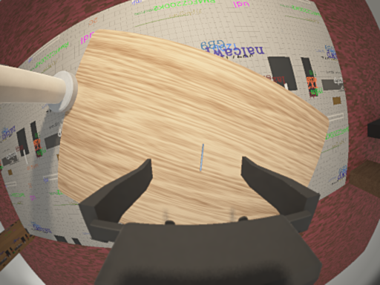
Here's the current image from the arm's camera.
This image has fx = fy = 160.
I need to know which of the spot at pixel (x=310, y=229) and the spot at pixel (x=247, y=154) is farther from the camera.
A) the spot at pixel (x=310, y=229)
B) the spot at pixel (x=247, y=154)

A)

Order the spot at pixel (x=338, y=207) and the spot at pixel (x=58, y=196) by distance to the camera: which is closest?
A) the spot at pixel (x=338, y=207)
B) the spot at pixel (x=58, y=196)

B)

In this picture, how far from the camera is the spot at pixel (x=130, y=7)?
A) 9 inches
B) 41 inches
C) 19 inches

A)

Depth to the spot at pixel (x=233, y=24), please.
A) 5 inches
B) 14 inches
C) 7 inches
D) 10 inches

D)

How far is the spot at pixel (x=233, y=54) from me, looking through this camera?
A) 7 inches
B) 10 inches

B)

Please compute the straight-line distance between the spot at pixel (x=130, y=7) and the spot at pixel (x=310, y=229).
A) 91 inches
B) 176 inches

A)

